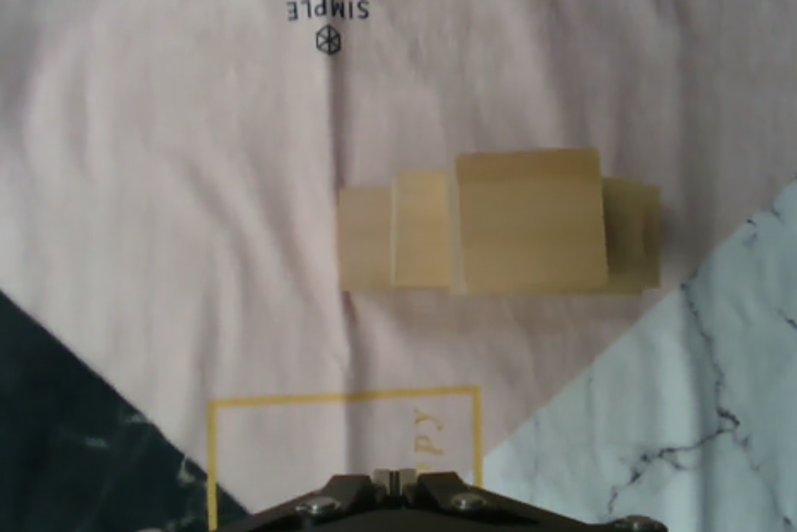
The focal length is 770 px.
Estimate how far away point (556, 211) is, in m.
0.32
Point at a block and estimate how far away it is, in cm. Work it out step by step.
Location: (421, 194)
Edge pixels: (421, 171), (421, 288)
Size in the image = 288 - 171 = 117 px
True size ~ 5.9 cm
Depth = focal length * true size / size in the image = 770 * 5.9 / 117 = 38.8 cm
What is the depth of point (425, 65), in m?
0.49
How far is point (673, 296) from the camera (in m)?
0.50
